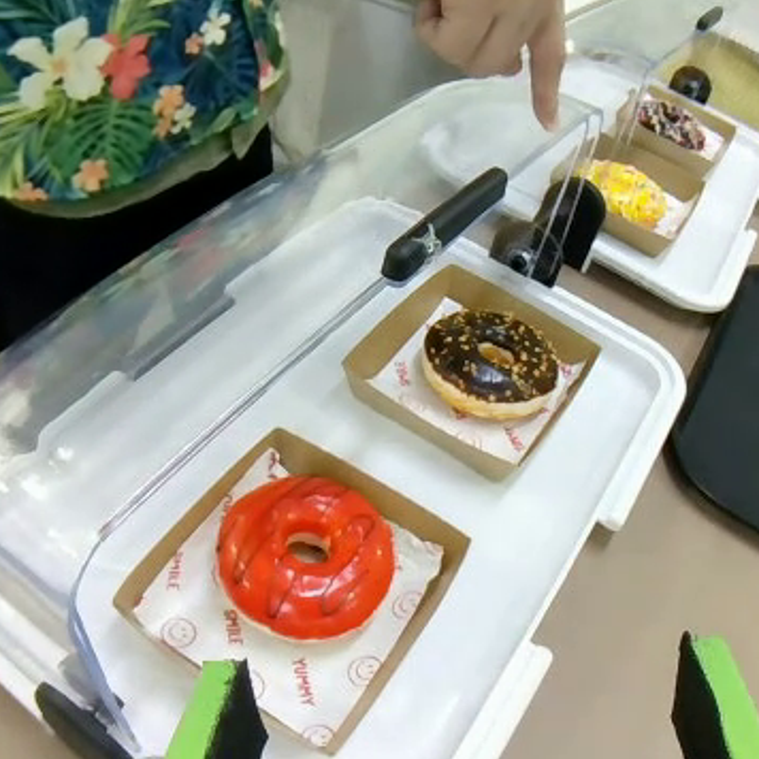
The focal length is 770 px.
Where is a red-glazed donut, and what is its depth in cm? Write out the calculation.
Location: (305, 602)
Edge pixels: (218, 558), (393, 558)
Span in pixels = 393 - 218 = 175 px
Actual span ≈ 9.1 cm
Distance = focal length · actual span / span in pixels = 770 · 9.1 / 175 = 40.0 cm
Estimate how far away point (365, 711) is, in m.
0.373
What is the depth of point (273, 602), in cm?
37.1
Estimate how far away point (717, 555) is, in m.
0.489
